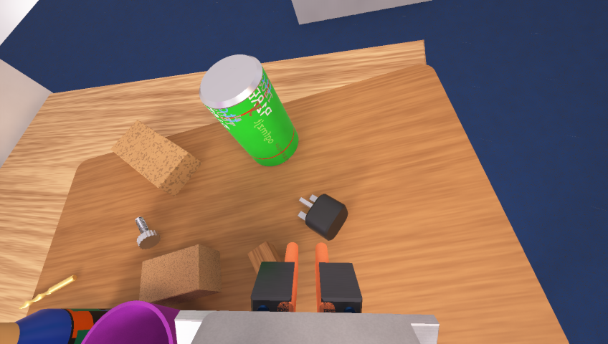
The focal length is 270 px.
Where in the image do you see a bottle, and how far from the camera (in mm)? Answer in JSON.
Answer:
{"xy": [51, 327], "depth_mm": 230}

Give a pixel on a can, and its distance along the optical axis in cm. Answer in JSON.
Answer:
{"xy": [249, 109], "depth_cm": 24.6}

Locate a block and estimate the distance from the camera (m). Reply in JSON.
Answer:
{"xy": [263, 255], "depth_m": 0.269}

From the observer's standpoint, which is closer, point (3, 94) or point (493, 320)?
point (493, 320)

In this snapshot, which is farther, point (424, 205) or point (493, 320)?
point (424, 205)

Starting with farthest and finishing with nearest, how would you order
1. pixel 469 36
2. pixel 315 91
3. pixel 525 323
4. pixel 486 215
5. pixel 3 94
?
pixel 469 36
pixel 3 94
pixel 315 91
pixel 486 215
pixel 525 323

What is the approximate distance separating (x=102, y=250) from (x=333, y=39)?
1.763 meters

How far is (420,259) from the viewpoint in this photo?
24.8 centimetres

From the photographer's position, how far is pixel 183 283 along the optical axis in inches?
10.13

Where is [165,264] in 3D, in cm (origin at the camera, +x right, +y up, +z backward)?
(-14.1, -9.4, -27.2)

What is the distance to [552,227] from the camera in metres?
0.980

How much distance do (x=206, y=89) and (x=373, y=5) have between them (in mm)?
1861

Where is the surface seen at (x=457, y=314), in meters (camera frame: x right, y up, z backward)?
(0.128, -0.119, -0.223)

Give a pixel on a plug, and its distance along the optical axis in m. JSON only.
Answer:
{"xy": [324, 215], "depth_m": 0.252}

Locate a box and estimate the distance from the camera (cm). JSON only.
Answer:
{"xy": [181, 276], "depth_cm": 26.2}

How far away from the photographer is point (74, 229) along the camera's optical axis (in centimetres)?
38.7

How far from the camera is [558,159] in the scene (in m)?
1.074

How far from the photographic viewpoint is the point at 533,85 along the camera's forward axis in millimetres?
1238

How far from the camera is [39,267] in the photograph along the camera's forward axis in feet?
1.225

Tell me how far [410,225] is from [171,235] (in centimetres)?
28.1

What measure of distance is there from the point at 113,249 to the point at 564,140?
1533mm

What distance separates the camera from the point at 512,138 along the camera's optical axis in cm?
115.9

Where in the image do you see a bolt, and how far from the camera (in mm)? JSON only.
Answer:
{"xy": [146, 236], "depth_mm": 318}
